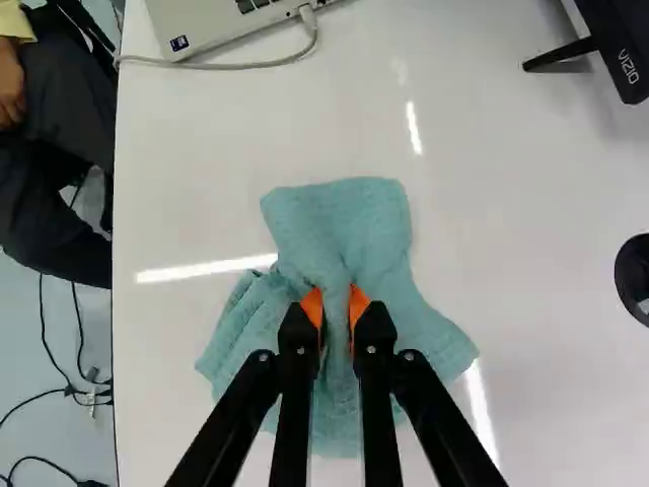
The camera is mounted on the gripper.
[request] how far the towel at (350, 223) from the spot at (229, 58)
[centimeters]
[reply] I'd say 24.1 centimeters.
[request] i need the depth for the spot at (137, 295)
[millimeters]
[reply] Approximately 215 millimeters.
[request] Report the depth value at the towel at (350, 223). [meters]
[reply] That's 0.197 meters.
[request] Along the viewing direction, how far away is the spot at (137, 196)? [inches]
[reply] 9.2 inches.
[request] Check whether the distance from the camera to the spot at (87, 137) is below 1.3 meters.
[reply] Yes.
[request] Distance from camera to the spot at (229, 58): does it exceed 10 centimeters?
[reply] Yes.
